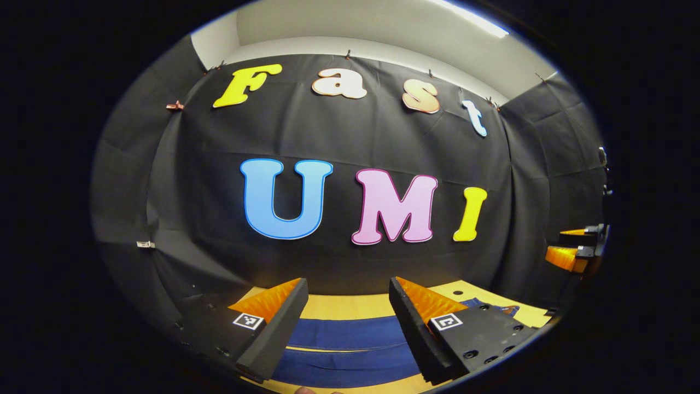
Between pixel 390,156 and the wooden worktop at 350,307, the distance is 734 mm.
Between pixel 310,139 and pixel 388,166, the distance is 312 mm.
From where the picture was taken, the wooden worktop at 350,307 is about 641 mm away.
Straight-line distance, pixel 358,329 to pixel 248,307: 585 mm.
